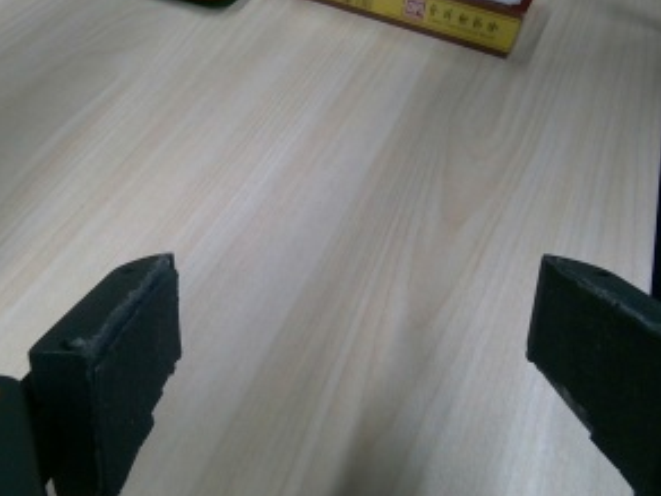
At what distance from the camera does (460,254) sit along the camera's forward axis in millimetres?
174

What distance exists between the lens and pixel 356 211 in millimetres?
182

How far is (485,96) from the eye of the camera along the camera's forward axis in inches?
8.74

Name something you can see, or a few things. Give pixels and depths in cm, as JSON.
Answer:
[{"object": "yellow box", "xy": [419, 7], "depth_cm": 23.8}]

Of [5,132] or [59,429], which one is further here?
[5,132]

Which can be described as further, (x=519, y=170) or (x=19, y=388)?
(x=519, y=170)

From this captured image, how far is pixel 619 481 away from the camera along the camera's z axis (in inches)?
5.31

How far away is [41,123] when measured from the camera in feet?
0.658

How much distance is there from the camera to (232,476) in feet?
0.427

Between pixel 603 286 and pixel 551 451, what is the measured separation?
0.251ft

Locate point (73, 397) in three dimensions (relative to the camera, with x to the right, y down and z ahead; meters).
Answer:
(-0.034, 0.020, 0.064)

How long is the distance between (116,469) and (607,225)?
0.592ft

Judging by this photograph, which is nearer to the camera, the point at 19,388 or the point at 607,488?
the point at 19,388

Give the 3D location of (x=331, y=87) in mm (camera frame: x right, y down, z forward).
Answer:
(0, -72, 221)

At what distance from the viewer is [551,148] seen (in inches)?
8.09

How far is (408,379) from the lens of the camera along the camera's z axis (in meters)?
0.148

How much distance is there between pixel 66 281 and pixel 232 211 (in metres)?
0.060

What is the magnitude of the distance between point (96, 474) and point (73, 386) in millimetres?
13
